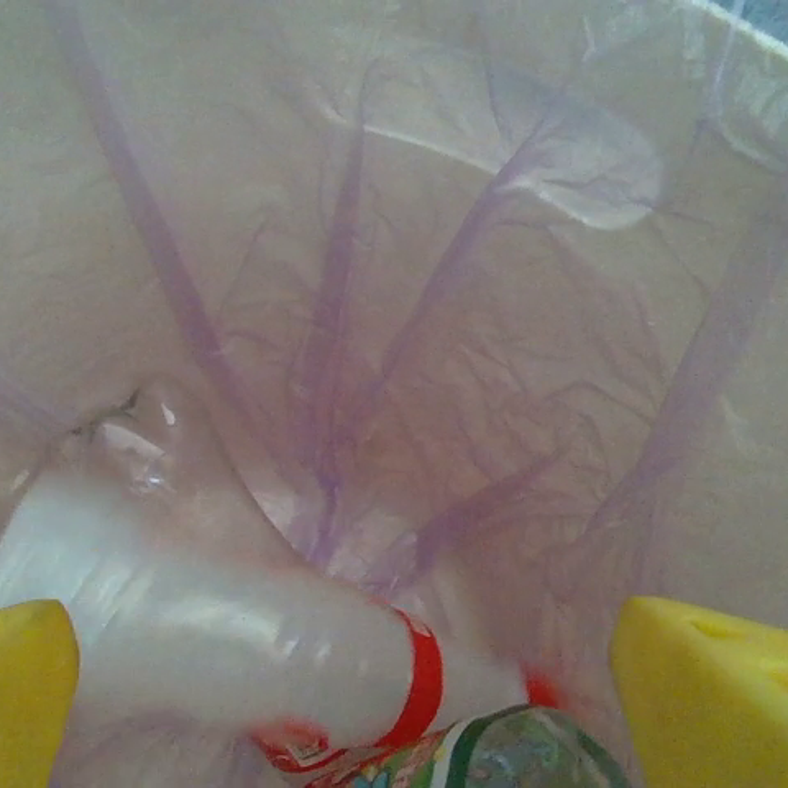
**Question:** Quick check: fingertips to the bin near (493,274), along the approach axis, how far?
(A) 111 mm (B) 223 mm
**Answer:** A

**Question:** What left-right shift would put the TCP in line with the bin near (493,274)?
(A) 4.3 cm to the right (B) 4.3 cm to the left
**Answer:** A

